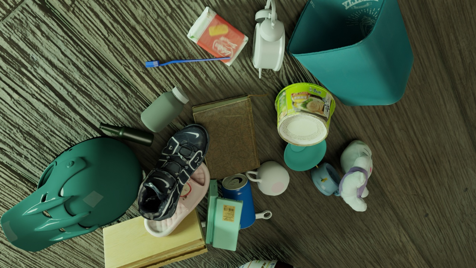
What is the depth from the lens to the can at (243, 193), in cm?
94.4
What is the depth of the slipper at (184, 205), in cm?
86.0
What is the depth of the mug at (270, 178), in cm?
93.1
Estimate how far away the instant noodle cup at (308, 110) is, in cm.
82.2
